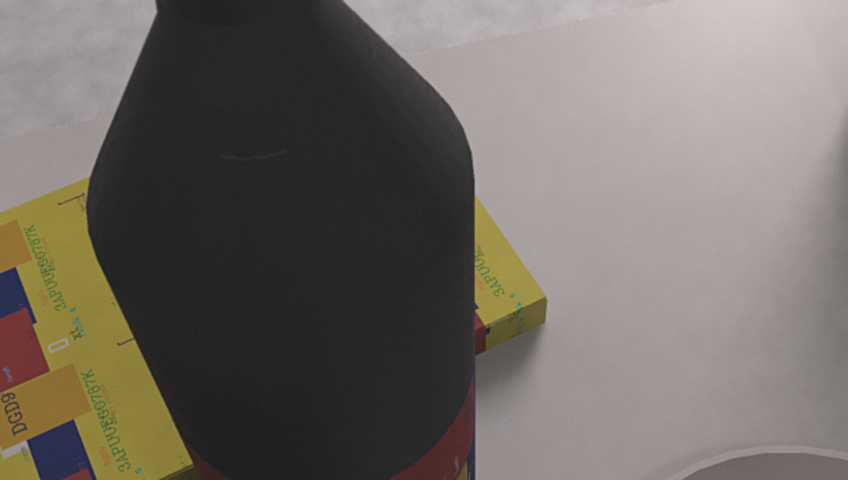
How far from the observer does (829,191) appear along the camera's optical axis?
0.55m

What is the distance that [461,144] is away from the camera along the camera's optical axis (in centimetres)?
26.3

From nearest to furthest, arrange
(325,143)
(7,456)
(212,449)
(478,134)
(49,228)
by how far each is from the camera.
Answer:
(325,143)
(212,449)
(7,456)
(49,228)
(478,134)

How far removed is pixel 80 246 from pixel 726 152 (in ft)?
1.00

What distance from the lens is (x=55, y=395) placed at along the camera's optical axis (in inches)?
18.73

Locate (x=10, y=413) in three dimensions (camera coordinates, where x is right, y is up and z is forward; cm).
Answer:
(-16.7, -7.0, 47.2)

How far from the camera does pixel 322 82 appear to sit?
22.0cm

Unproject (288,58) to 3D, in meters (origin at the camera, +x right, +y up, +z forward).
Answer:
(-0.025, 0.033, 0.214)

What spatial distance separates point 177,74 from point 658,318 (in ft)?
1.10

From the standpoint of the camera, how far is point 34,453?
461mm

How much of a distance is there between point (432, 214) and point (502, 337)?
0.26 m

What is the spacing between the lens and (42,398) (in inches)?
18.71

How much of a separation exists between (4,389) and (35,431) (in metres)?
0.03

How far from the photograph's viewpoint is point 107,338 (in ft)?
1.61

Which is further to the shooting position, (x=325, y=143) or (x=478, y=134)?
(x=478, y=134)

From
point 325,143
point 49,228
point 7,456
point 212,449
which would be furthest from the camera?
point 49,228

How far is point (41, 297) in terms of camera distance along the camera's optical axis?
50.4 centimetres

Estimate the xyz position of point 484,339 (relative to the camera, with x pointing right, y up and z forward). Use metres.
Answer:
(0.026, -0.042, 0.494)

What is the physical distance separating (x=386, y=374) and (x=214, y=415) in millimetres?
43

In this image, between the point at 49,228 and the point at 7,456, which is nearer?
the point at 7,456

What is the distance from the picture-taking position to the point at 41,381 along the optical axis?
0.48 m

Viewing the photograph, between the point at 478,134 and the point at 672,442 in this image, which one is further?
the point at 478,134

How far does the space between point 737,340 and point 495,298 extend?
0.11 m
